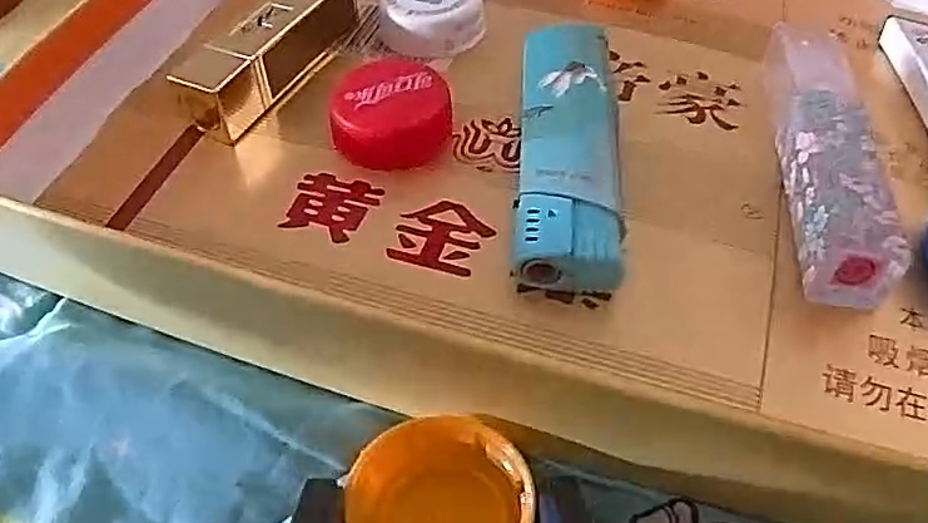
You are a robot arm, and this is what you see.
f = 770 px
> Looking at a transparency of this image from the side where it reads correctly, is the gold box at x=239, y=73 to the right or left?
Left.
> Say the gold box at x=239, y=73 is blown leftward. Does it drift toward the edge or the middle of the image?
The edge.
